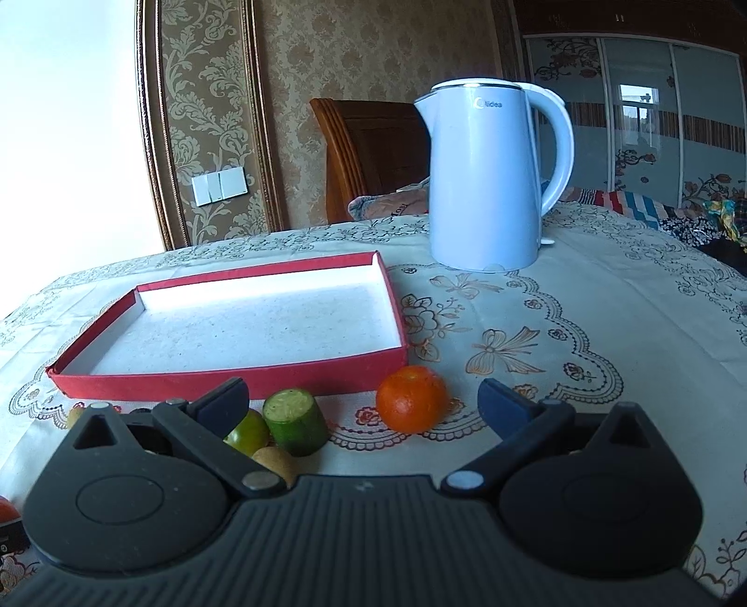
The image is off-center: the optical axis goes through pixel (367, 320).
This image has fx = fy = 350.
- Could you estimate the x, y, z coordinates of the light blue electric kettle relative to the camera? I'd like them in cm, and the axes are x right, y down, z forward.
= (14.7, -10.4, 37.8)
